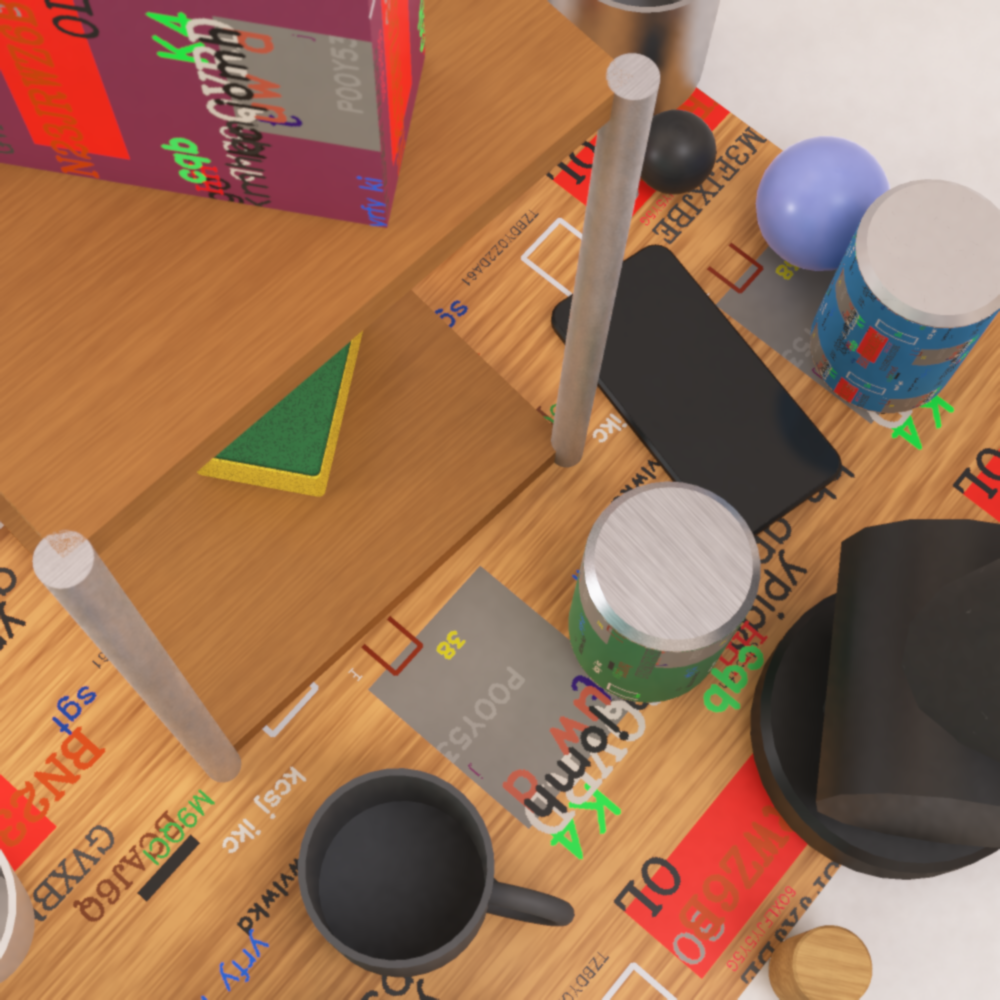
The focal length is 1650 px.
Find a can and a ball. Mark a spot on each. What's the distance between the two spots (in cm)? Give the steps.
Can: at (909, 296), depth ≈ 72.8 cm
Ball: at (817, 199), depth ≈ 79.7 cm
Offset across the image ≈ 6.2 cm
Depth offset = 79.7 − 72.8 = 6.9 cm
Straight-line distance = √(offset across the image² + depth offset²) = √(6.2² + 6.9²) = 9.3 cm
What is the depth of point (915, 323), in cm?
73.0
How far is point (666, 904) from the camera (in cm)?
74.9
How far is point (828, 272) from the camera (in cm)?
85.4
